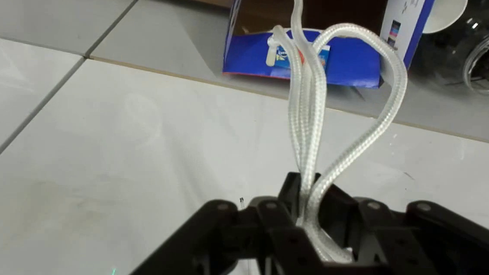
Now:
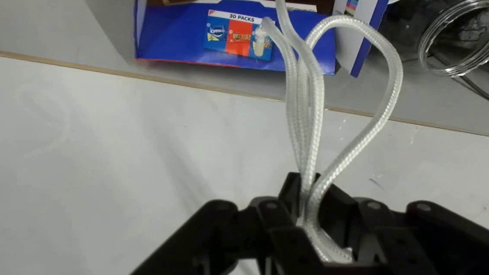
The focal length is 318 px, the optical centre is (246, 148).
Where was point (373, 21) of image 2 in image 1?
[411, 45]
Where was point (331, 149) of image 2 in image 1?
[372, 148]
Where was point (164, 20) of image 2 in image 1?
[245, 45]
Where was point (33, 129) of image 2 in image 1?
[156, 114]
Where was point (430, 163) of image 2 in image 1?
[467, 169]
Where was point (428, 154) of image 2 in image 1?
[466, 161]
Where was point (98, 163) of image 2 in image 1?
[196, 139]
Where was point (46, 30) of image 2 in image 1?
[162, 51]
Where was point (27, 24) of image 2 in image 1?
[150, 48]
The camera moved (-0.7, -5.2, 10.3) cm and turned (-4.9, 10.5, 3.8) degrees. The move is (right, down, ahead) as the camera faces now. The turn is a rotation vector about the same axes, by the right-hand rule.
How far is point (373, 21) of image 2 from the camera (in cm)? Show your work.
In image 1: (411, 45)
Lens distortion: small
Without the rotation = (411, 45) rotated by (4.9, -10.5, -3.8) degrees = (339, 14)
Shift in x = 339 - 373 = -34 px
Pixels from centre = 339 - 246 = 93 px
Depth = (focal length × move right - pixels from centre × move ahead) / shift = (318 × (-0.7) - 93 × 10.3) / (-34) = (-222.6 - 957.9) / (-34) = -1180.5 / (-34) = 34.7 cm
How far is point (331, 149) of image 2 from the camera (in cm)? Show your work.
In image 1: (372, 148)
Lens distortion: small
Without the rotation = (372, 148) rotated by (4.9, -10.5, -3.8) degrees = (308, 115)
Shift in y = 115 - 149 = -34 px
Pixels from centre = 115 - 148 = -33 px
Depth = (focal length × move down - pixels from centre × move ahead) / shift = (318 × (-5.2) - (-33) × 10.3) / (-34) = (-1653.6 - (-339.9)) / (-34) = -1313.7 / (-34) = 38.6 cm
